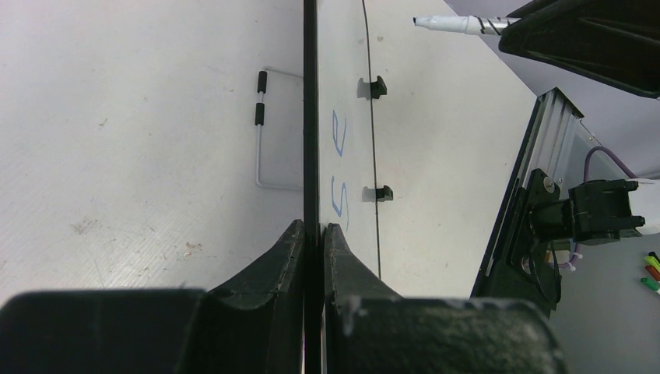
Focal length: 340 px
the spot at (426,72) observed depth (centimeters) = 53.8
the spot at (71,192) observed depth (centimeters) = 31.0
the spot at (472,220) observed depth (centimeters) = 51.4
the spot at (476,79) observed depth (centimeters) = 58.7
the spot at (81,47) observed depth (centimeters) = 33.9
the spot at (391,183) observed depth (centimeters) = 46.4
